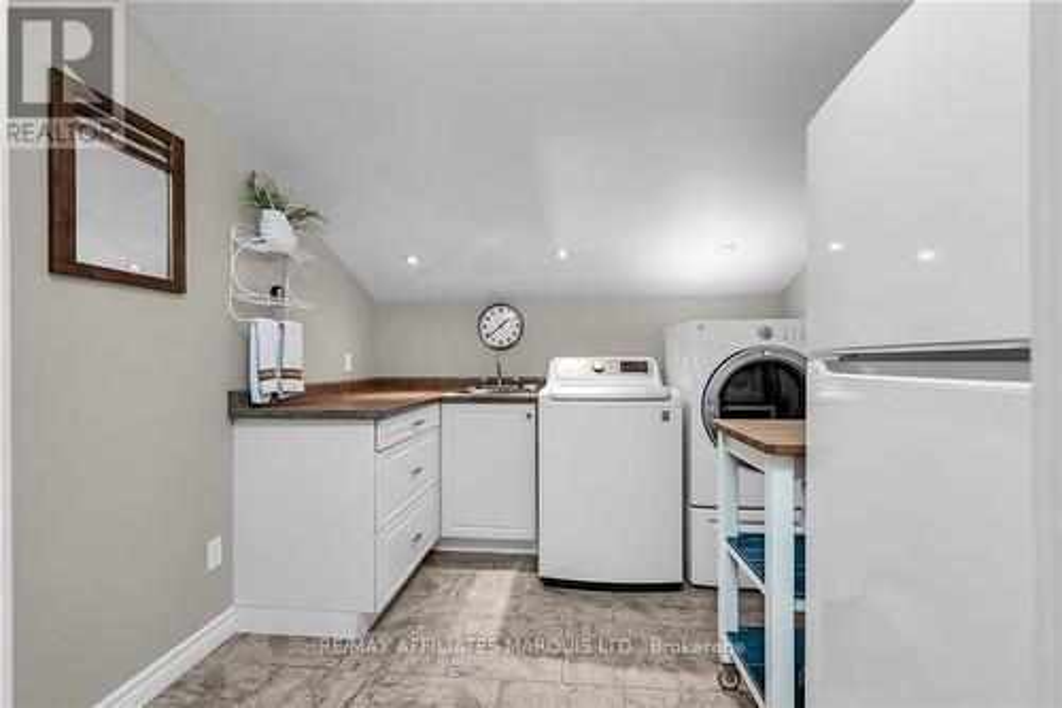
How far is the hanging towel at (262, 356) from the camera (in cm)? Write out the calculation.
Edge pixels: (265, 318), (262, 405)
True size ≈ 33.6 cm
Size in the image = √((265 − 262)² + (405 − 318)²) = 87 px
Focal length ≈ 510 px
Depth = focal length × true size / size in the image = 510 × 33.6 / 87 = 197.0 cm
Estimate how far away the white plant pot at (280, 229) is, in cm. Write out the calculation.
Edge pixels: (277, 210), (277, 249)
True size ≈ 15.9 cm
Size in the image = 249 − 210 = 39 px
Depth = focal length × true size / size in the image = 510 × 15.9 / 39 = 207.9 cm
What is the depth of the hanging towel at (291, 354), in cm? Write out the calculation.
Edge pixels: (292, 320), (292, 395)
True size ≈ 31.2 cm
Size in the image = 395 − 320 = 75 px
Depth = focal length × true size / size in the image = 510 × 31.2 / 75 = 212.2 cm
